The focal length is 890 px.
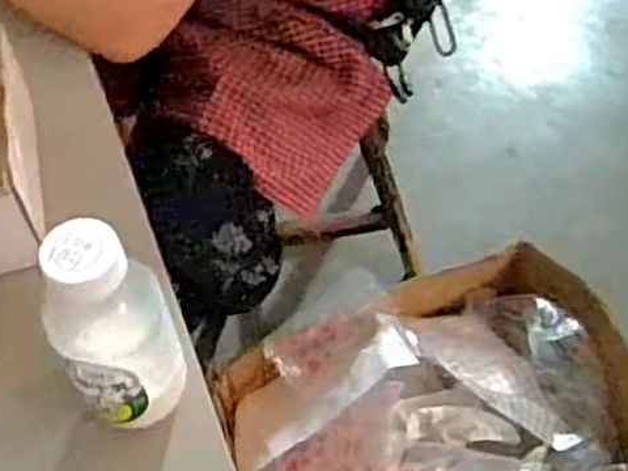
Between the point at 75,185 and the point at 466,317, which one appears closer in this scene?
the point at 75,185

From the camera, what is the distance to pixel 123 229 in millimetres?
634

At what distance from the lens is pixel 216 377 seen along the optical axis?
99.4cm

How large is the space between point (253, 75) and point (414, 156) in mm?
920

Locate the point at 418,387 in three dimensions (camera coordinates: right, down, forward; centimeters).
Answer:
(11.9, 17.5, 101.7)

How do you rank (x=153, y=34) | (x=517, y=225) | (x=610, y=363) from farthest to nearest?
(x=517, y=225), (x=610, y=363), (x=153, y=34)

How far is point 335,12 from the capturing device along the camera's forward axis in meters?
0.97

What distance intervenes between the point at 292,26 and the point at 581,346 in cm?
47.1

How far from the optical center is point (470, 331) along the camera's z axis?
40.62 inches

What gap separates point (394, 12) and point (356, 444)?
50.3 centimetres

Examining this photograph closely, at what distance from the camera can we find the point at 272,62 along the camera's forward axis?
3.178 feet

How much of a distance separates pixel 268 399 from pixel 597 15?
1.47 metres

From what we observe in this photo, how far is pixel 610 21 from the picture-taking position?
2053 mm

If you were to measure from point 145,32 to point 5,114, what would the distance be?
0.596 feet

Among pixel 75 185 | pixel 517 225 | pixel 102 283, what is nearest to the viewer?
pixel 102 283

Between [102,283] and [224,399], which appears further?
[224,399]

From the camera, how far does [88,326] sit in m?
0.45

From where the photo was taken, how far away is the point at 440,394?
1008mm

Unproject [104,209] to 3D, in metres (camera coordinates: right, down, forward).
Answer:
(-0.153, -0.019, 0.642)

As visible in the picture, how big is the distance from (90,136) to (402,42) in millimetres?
500

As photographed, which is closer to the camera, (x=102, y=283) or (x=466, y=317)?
(x=102, y=283)

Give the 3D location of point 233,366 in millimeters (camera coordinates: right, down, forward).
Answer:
(-91, 148, 992)

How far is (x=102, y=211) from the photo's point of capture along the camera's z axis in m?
0.64
